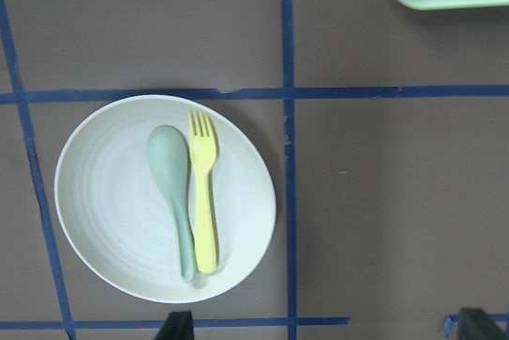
[INFO] the plate distance to camera: 42.8 centimeters
[INFO] width across the plate: 20.2 centimeters
